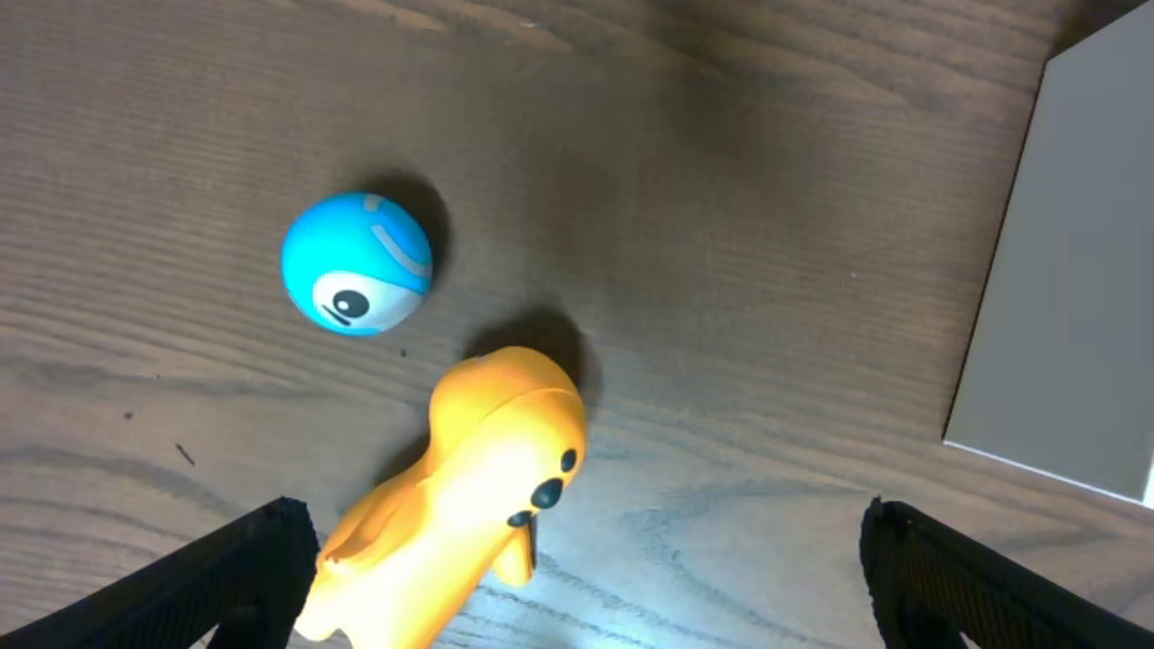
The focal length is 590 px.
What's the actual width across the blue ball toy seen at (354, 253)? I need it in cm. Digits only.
5.5
